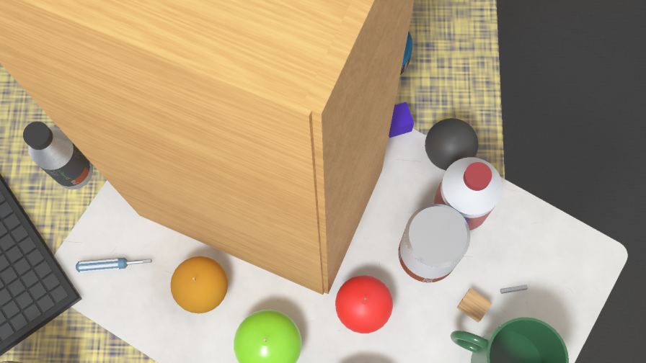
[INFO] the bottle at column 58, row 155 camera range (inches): 38.3
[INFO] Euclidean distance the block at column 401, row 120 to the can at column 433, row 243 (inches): 7.7
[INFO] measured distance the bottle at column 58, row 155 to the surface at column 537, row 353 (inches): 24.3
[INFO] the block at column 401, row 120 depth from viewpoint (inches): 41.8
